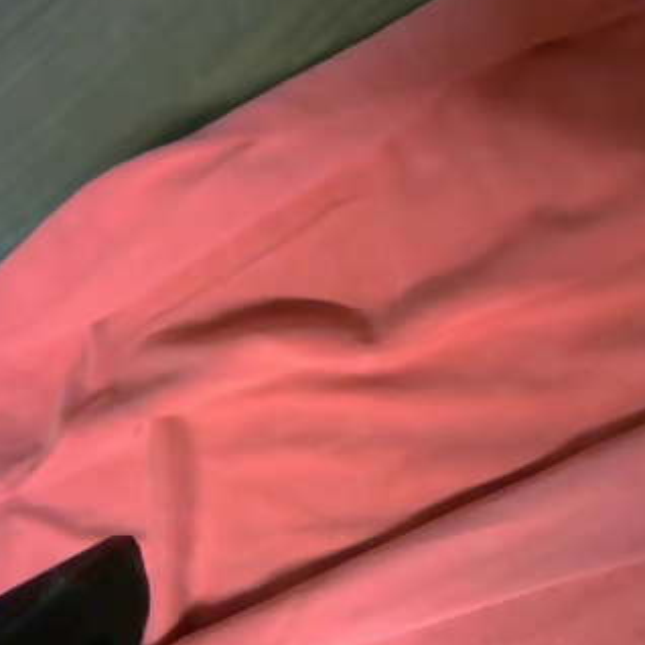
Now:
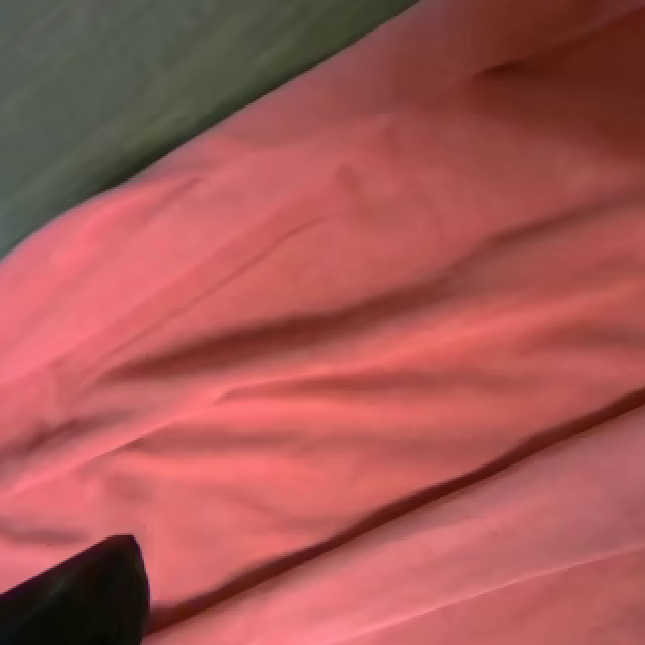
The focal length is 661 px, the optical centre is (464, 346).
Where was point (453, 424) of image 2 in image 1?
[493, 422]
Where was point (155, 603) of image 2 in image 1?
[195, 595]
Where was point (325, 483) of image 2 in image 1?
[363, 480]
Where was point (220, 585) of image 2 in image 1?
[258, 578]
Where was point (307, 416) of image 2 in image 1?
[345, 413]
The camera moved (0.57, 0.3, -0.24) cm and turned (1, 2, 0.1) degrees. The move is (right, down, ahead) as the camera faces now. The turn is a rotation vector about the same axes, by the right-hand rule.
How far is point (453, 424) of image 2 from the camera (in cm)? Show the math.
Same point in image 1: (493, 422)
Lens distortion: small
With the camera's turn undone = (493, 422) rotated by (-1, -2, -0.1) degrees = (470, 434)
Shift in x = 470 - 453 = 17 px
Pixels from centre = 470 - 464 = 6 px
Depth = (focal length * move right - pixels from centre * move ahead) / shift = (661 * 0.57 - 6 * (-0.24)) / 17 = (376.77 - (-1.44)) / 17 = 378.21 / 17 = 22.2 cm
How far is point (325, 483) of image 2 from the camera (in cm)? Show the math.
Same point in image 1: (363, 480)
Lens distortion: small
With the camera's turn undone = (363, 480) rotated by (-1, -2, -0.1) degrees = (339, 493)
Shift in x = 339 - 325 = 14 px
Pixels from centre = 339 - 464 = -125 px
Depth = (focal length * move right - pixels from centre * move ahead) / shift = (661 * 0.57 - (-125) * (-0.24)) / 14 = (376.77 - 30) / 14 = 346.77 / 14 = 24.8 cm
